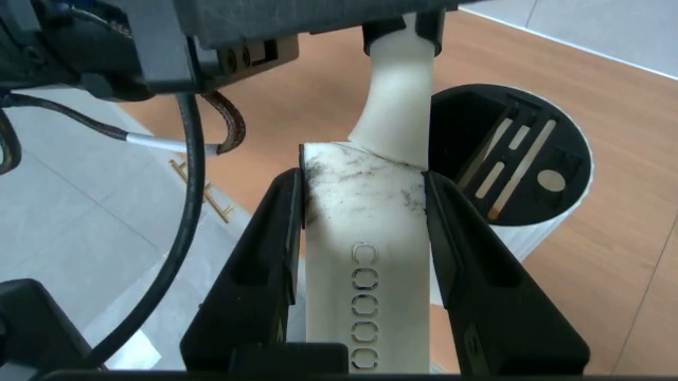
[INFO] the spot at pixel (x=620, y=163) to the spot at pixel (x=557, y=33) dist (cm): 29.7
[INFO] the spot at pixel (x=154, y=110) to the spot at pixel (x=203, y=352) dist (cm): 71.5
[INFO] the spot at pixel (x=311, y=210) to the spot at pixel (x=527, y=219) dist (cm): 19.2
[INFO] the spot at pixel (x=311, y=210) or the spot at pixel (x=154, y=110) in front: spot at pixel (x=311, y=210)
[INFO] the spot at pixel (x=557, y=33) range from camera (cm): 64.3
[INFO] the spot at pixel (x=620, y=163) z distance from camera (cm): 49.2
